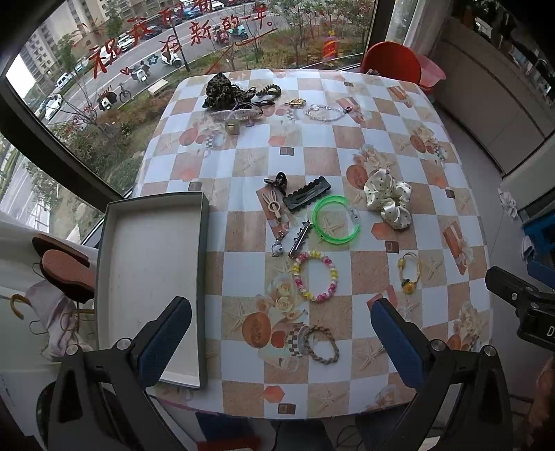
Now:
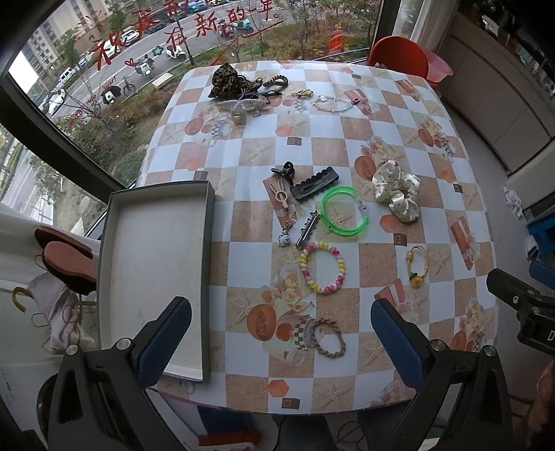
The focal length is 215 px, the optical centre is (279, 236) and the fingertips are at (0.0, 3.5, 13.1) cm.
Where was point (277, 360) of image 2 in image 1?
[272, 366]
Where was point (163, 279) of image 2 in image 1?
[160, 288]
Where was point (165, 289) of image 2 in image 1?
[163, 297]
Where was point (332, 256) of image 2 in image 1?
[324, 264]
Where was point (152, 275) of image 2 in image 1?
[149, 284]
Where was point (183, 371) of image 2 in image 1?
[180, 378]
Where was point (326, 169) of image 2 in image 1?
[318, 179]
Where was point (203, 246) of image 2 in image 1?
[198, 256]
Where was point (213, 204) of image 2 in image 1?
[208, 214]
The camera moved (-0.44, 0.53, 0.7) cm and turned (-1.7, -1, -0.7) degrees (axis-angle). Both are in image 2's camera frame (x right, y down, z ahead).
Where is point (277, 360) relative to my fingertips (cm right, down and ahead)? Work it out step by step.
Same point in image 1: (272, 366)
Lens distortion: too large to triangulate
Depth by eye ≈ 26.6 cm
Right of the camera ≈ -0.3 cm
Down from the camera ≈ 17.3 cm
Offset = (right, down, depth) - fingertips = (-0.3, 17.3, 26.6) - (0.0, 3.5, 13.1) = (-0.3, 13.8, 13.5) cm
Between the fingers? no
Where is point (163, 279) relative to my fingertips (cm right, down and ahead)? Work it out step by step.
Same point in image 1: (160, 288)
Lens distortion: too large to triangulate
Depth by eye ≈ 29.6 cm
Right of the camera ≈ -18.3 cm
Down from the camera ≈ 6.7 cm
Offset = (right, down, depth) - fingertips = (-18.3, 6.7, 29.6) - (0.0, 3.5, 13.1) = (-18.3, 3.2, 16.5) cm
Between the fingers? no
